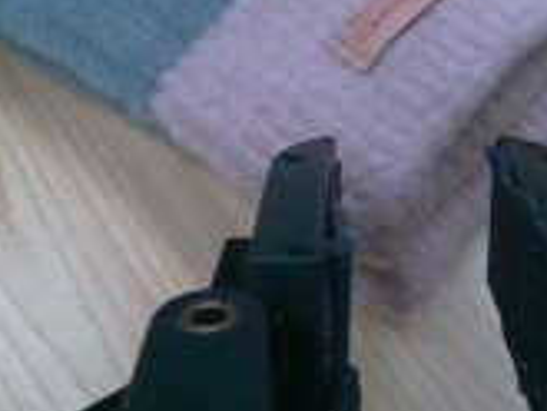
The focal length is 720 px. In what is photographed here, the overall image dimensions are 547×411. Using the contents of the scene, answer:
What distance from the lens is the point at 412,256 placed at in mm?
136

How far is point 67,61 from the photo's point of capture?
0.503ft

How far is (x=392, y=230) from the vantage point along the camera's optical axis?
0.113 m

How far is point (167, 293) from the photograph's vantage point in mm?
149

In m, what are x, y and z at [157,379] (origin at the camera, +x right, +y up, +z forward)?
(-0.010, -0.015, 0.065)

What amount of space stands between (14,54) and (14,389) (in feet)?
0.244

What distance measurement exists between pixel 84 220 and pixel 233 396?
0.101m

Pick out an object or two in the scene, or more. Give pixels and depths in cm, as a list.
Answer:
- folded pink cuff (432,64): 11.6 cm

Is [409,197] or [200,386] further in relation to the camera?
[409,197]

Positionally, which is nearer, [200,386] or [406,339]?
[200,386]

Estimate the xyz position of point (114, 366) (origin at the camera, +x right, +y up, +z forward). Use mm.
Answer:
(-30, -31, 145)

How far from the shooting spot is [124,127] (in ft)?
0.532

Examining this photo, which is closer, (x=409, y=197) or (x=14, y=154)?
(x=409, y=197)

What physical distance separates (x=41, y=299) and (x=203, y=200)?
0.037 m

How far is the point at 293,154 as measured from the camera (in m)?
0.095

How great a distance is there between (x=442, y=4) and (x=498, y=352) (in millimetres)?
69

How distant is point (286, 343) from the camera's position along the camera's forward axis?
0.076m

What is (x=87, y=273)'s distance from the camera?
5.97 inches
